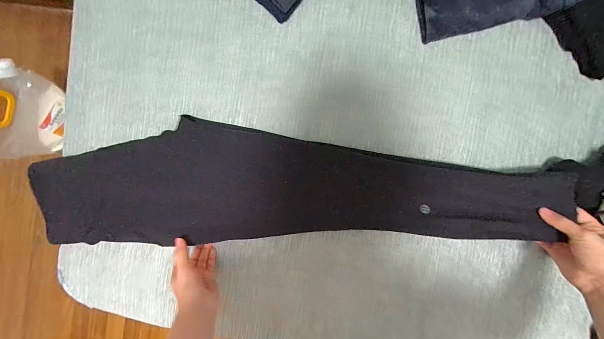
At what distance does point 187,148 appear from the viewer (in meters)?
0.463

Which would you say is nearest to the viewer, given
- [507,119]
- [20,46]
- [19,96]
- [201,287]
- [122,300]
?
[201,287]

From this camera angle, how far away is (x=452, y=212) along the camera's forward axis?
406mm

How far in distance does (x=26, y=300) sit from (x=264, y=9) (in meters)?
1.436

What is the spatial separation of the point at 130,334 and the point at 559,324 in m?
1.235

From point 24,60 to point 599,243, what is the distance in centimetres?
166.3

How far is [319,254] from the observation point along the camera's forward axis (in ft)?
1.535

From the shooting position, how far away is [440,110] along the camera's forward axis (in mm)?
446

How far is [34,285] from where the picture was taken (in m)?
1.046

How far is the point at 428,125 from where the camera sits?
0.448 m

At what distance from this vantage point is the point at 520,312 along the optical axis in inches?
17.61

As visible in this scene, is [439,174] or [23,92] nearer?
[439,174]

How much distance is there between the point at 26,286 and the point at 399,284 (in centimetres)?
143.6

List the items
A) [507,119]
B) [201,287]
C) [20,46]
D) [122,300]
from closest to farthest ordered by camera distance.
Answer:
1. [201,287]
2. [507,119]
3. [122,300]
4. [20,46]

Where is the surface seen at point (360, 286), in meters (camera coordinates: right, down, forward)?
(0.103, 0.206, 0.461)

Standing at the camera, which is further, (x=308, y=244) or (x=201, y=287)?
(x=308, y=244)

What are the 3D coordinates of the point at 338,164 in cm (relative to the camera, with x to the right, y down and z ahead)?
(6.3, -0.9, 45.3)

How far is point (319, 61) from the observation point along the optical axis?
0.457 metres

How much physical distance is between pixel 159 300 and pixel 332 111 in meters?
0.474

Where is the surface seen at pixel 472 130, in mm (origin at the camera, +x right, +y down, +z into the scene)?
(290, -65, 444)

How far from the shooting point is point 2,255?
1004 mm

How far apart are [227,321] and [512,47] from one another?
2.241ft

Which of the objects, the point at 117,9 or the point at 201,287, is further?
the point at 117,9
